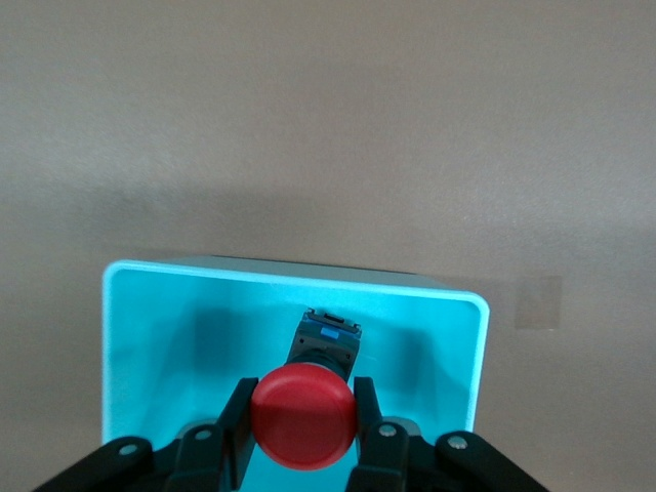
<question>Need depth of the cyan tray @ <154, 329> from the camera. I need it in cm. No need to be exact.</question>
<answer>Roughly 18 centimeters</answer>
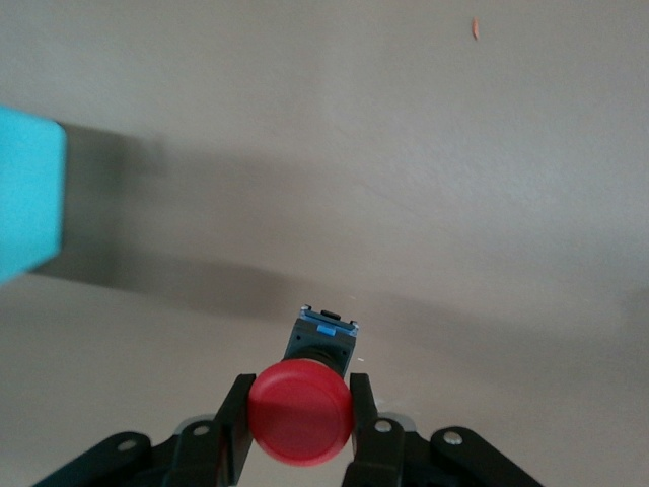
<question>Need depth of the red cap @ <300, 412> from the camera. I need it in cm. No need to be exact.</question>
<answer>Roughly 13 centimeters</answer>
